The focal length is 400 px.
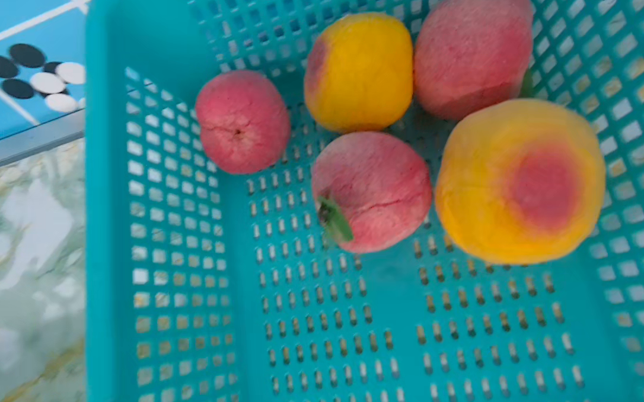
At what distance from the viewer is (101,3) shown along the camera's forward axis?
198 mm

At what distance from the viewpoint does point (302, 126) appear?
278 millimetres

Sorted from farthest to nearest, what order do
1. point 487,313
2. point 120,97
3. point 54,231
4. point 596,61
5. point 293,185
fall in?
point 54,231, point 293,185, point 487,313, point 596,61, point 120,97

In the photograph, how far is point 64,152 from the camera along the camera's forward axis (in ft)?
1.007

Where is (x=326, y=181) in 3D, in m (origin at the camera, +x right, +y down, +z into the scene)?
(0.001, -0.009, 0.210)

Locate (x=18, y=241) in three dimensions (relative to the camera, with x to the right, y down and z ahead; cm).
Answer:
(-24.6, 3.1, 28.9)

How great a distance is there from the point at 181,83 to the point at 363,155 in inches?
5.00

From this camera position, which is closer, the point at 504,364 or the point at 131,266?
the point at 131,266

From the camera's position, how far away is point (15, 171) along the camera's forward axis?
12.10 inches

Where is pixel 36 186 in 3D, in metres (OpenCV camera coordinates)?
(-0.238, -0.012, 0.302)

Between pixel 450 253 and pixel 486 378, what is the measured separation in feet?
0.213

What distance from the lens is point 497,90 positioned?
0.739 ft

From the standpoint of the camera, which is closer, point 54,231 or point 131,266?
point 131,266

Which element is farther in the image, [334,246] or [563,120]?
[334,246]

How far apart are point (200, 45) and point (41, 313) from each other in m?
0.219

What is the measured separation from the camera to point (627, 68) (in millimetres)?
197

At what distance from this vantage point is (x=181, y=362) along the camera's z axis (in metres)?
0.193

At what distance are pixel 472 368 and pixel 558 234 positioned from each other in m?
0.086

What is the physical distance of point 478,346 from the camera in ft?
0.758

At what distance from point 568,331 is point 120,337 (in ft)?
0.736

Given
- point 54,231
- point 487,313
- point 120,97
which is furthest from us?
point 54,231

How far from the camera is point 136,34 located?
21.3 cm

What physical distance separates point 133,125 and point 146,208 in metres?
0.048
